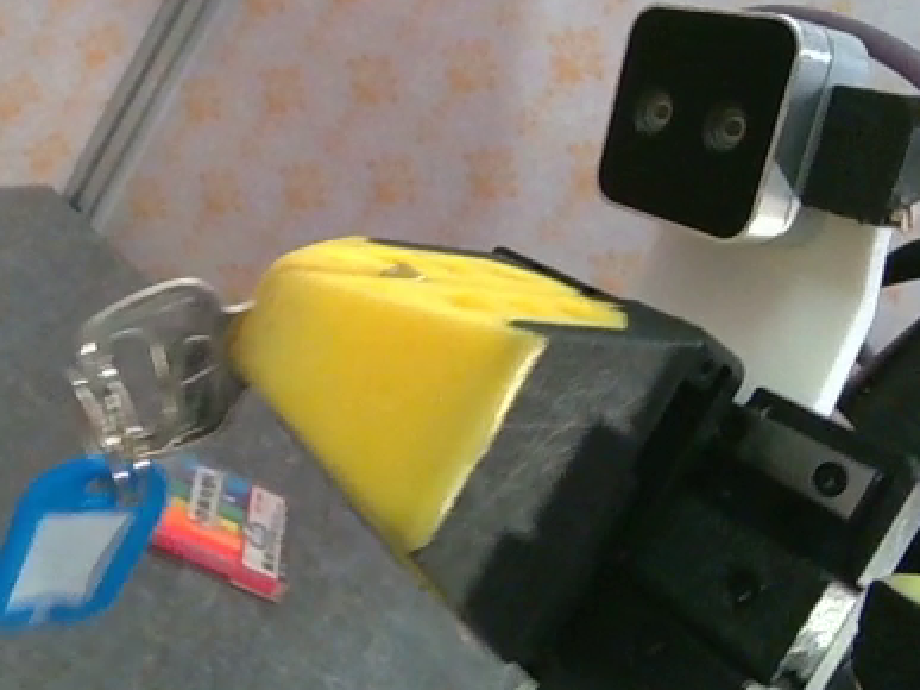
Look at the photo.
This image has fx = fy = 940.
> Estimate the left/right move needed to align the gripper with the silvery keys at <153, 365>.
Left: 1.4 inches
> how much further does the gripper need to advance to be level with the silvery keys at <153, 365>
Approx. 1.5 inches
